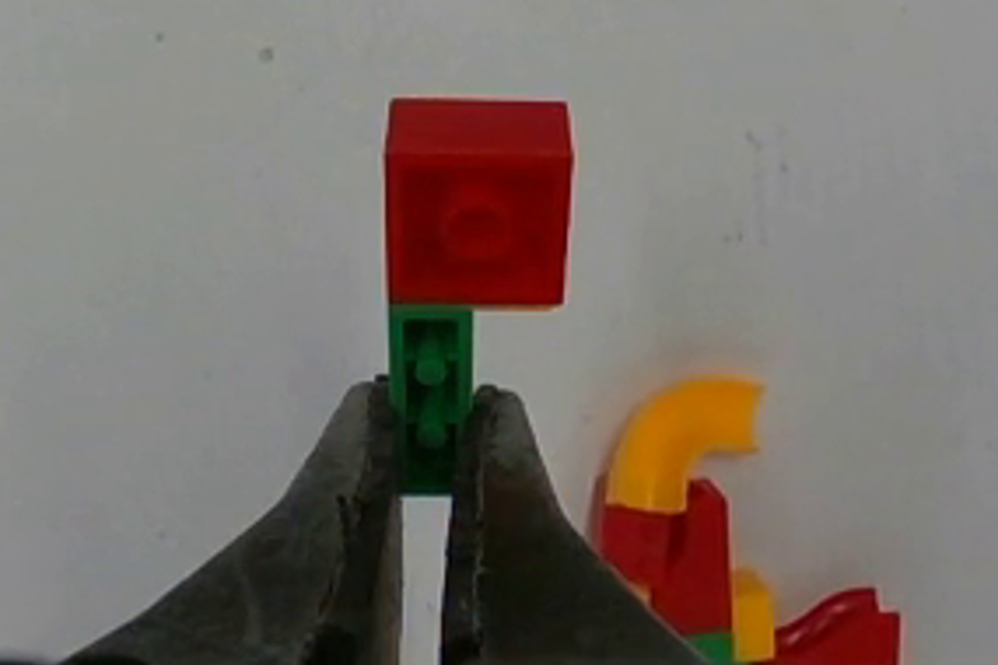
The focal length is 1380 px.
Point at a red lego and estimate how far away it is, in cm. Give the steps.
Pixel: (477, 169)
Edge pixels: (479, 103), (479, 306)
Apparent size = 306 − 103 = 203 px
True size ≈ 1.8 cm
Depth = focal length × true size ÷ apparent size = 1380 × 1.8 ÷ 203 = 12.2 cm
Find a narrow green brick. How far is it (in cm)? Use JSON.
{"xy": [432, 341], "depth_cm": 13.2}
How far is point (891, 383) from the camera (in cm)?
32.5
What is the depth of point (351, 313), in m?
0.307
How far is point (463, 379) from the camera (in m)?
0.133
